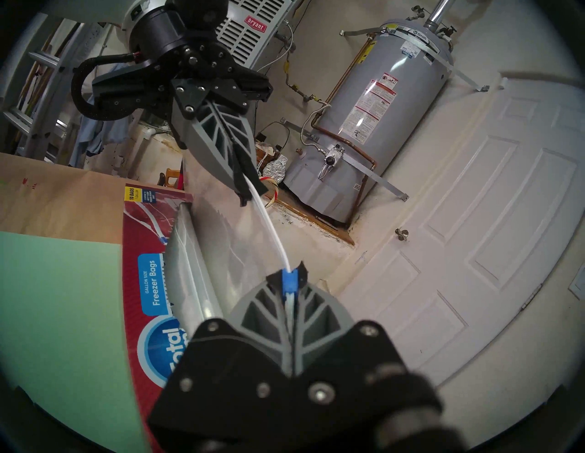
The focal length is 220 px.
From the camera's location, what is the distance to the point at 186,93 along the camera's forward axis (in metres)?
0.138

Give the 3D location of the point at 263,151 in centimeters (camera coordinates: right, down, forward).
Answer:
(-18.0, -49.1, 151.2)

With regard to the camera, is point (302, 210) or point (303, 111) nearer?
point (302, 210)

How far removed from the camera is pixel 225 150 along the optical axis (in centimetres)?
15.1

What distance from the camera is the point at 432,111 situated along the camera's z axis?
146.3cm

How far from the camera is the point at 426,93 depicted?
1.334 m

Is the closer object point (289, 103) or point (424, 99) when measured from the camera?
point (424, 99)

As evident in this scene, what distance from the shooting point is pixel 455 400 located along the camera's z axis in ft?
1.958

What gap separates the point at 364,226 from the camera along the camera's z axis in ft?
5.254

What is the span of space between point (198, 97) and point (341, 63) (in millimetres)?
2003

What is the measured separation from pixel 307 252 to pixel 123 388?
142.9 centimetres

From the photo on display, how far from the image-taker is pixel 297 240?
4.844 feet

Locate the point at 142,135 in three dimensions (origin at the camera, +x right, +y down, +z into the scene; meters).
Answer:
(-0.796, -0.473, 1.106)

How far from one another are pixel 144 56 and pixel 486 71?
188.3 cm

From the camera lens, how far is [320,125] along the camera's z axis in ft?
4.926

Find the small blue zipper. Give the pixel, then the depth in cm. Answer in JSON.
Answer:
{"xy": [290, 282], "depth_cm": 11.1}

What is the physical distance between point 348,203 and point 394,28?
1.206 meters

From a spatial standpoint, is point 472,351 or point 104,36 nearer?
point 472,351
